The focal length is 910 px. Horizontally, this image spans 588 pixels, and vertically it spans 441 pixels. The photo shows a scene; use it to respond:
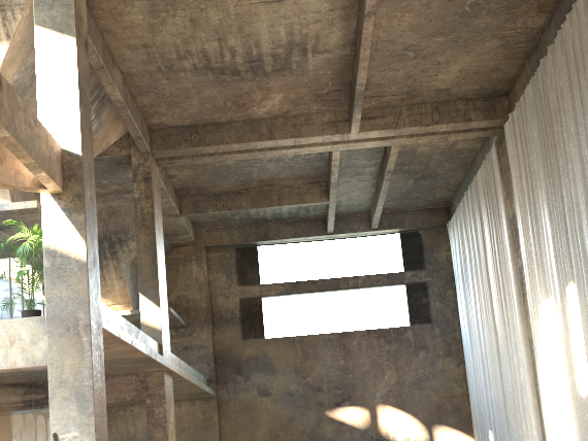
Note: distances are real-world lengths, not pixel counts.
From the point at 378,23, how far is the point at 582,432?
8.28 m

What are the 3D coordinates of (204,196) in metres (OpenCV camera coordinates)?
(-2.55, -0.68, 25.99)

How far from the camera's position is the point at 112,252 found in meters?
25.6

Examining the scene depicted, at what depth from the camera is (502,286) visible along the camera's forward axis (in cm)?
2187

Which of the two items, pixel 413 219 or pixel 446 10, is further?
pixel 413 219

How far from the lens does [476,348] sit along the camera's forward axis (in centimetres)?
2592

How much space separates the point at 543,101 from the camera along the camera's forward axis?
17.5 meters

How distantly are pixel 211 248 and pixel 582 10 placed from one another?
56.1ft

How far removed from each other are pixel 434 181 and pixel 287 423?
883 centimetres

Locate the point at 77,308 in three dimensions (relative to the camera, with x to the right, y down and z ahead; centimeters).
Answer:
(-297, 121, 1235)

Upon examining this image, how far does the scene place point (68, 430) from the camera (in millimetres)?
11923

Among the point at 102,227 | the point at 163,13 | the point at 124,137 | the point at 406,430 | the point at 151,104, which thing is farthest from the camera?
the point at 406,430

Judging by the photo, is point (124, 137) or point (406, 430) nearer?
point (124, 137)

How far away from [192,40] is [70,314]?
649 centimetres

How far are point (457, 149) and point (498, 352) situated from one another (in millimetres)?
5435

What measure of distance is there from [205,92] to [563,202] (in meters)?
7.52

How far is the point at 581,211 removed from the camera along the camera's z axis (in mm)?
15668

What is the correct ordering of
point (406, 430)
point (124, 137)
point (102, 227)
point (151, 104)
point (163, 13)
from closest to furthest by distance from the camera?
point (163, 13) → point (151, 104) → point (124, 137) → point (102, 227) → point (406, 430)

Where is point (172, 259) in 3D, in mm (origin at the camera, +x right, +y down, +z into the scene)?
(-3936, 1265, 29383)

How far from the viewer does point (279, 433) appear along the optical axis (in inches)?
1110

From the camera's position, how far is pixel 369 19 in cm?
1543

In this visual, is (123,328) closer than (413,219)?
Yes

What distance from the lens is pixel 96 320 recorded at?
12.7m
